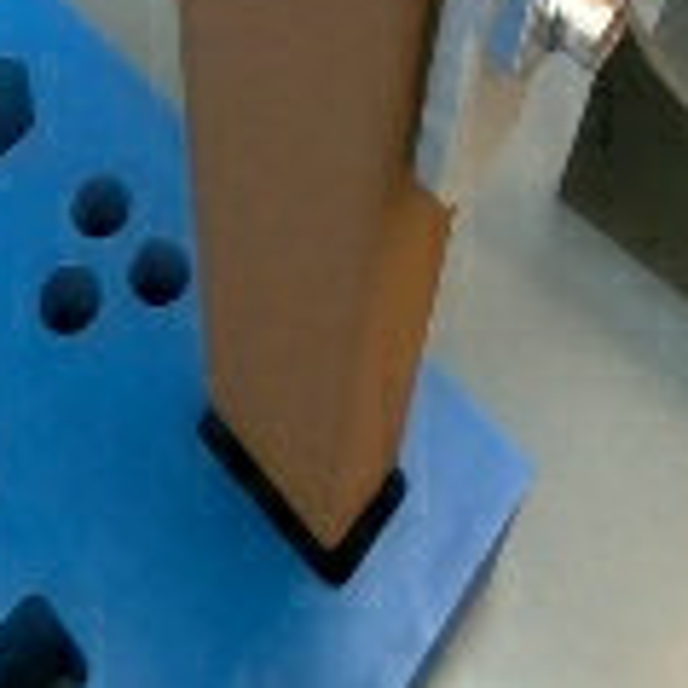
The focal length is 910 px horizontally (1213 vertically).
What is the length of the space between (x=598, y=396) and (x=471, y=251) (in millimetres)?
60

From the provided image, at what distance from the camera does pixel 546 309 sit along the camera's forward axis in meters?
0.337

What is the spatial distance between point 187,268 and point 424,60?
0.161 metres

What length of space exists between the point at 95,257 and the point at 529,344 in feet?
0.506

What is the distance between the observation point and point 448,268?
340 mm

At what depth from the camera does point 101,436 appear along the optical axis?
24.5 cm

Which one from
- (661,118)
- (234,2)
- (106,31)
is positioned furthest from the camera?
(106,31)

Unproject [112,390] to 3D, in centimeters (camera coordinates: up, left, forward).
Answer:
(-0.9, 6.4, 25.0)

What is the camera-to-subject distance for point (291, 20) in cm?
13.3

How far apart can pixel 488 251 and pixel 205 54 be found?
8.11 inches

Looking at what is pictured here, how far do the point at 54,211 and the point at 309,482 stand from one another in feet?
0.369

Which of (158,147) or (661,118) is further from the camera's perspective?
(661,118)

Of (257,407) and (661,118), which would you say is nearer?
(257,407)

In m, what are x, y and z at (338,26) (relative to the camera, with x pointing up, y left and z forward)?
(0.034, 0.001, 0.126)

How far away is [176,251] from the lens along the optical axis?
0.275 m

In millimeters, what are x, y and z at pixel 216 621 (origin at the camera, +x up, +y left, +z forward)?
(-51, 32, 228)

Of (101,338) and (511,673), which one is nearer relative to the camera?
(101,338)

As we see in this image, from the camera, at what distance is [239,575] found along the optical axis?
9.19 inches

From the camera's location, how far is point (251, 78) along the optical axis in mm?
148

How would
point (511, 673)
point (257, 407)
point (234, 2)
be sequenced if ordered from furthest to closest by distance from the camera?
point (511, 673) → point (257, 407) → point (234, 2)

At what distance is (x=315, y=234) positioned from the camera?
159 mm

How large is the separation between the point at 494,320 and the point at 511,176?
0.176 ft

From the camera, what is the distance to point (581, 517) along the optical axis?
0.304 meters
